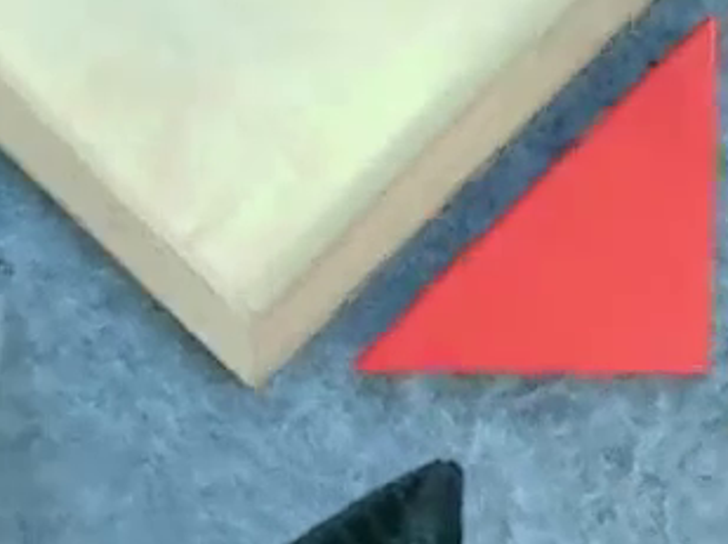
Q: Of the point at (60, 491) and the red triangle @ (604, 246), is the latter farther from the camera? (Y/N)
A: N
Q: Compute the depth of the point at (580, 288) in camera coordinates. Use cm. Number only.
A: 19.9
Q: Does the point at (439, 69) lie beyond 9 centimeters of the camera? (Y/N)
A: Y
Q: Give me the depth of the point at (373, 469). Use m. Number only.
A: 0.216
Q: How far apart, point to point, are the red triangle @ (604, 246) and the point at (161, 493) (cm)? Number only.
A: 10.3
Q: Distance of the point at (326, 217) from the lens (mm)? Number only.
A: 211
